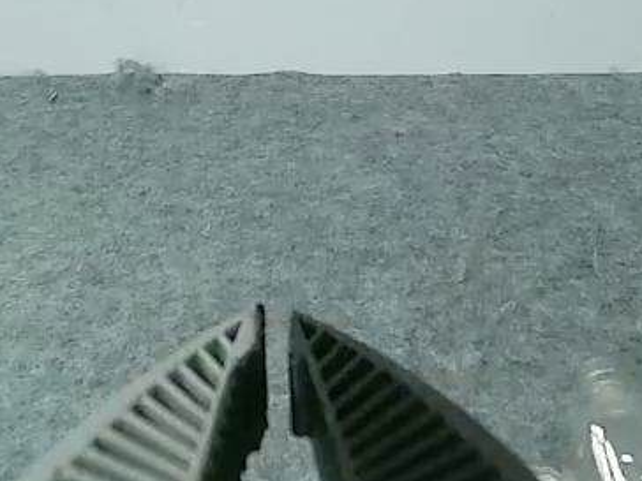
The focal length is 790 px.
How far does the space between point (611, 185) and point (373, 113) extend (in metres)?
0.184

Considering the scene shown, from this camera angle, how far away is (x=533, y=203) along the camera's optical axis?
50.1 cm

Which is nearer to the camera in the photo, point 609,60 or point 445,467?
point 445,467

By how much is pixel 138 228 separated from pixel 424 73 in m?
0.283

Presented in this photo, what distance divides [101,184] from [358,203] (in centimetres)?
18.2

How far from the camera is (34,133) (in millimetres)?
611

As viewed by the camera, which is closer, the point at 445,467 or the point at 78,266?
the point at 445,467

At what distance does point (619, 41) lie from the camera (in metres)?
0.612

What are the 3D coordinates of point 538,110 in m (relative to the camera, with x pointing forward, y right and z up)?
(0.579, 0.161, 0.096)

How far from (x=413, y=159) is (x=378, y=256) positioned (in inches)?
4.04

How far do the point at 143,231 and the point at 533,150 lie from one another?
0.882ft

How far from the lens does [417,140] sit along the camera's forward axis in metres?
0.568

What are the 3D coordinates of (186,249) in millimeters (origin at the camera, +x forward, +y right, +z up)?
(497, -84, -5)

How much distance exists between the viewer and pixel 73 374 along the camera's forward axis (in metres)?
0.423

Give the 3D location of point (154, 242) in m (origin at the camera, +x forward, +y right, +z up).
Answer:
(0.505, -0.105, -0.001)

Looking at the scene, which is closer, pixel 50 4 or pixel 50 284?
pixel 50 284

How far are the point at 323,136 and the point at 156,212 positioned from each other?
0.135 m

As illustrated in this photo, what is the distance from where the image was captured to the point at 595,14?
23.52 inches

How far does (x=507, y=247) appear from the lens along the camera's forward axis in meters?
0.473

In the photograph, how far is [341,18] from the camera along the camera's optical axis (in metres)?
0.630

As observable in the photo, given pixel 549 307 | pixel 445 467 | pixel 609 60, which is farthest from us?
pixel 609 60

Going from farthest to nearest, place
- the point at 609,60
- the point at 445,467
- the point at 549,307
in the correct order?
the point at 609,60
the point at 549,307
the point at 445,467

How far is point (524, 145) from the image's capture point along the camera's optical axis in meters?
0.550
